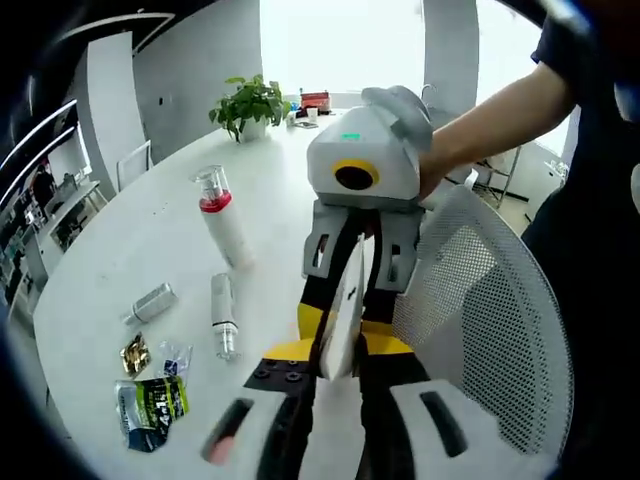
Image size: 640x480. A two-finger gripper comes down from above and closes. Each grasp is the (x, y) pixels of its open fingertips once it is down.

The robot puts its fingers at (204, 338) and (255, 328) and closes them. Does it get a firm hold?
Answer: Yes

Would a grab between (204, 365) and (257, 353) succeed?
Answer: No

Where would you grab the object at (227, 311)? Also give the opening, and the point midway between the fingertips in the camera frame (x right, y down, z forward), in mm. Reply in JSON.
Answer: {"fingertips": [[210, 320], [243, 313]], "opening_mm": 51, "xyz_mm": [-133, 105, 254]}

